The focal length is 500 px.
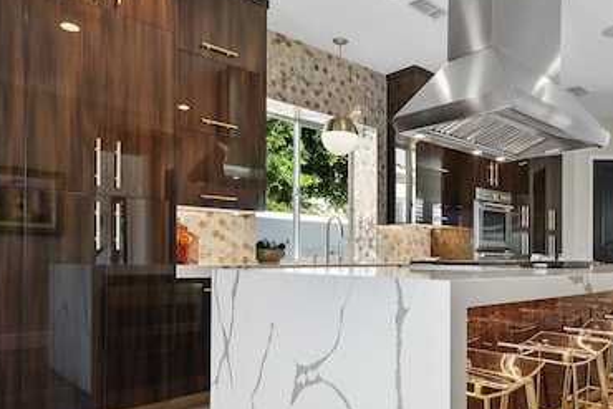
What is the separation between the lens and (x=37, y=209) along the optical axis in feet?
8.77

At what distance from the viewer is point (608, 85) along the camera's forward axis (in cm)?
508

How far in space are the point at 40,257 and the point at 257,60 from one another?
198 cm

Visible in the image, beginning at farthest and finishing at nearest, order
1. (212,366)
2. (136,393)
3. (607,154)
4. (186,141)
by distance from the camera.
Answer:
(607,154)
(186,141)
(136,393)
(212,366)

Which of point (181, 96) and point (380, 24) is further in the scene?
point (380, 24)

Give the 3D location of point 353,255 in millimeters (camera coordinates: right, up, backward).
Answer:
(473, -505, -4833)

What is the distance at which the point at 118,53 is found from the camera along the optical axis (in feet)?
9.91

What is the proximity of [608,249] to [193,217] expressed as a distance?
544 centimetres

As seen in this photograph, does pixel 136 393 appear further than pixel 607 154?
No

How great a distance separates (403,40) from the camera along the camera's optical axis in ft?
14.2

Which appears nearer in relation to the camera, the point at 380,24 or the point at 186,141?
the point at 186,141

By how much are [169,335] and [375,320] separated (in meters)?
2.02

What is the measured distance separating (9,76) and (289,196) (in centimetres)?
242

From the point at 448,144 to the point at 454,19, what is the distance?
74 cm

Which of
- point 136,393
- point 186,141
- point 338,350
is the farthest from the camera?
point 186,141

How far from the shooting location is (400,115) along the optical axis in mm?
2878

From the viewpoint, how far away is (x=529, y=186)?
583 centimetres

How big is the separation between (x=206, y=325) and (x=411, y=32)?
9.13 ft

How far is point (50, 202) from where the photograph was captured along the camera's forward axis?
107 inches

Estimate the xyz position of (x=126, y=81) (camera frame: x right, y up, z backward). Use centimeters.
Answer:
(-97, 66, -303)

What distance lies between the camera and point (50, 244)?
8.83ft

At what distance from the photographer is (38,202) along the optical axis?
106 inches

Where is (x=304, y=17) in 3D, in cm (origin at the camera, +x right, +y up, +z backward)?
(1, 144, -410)
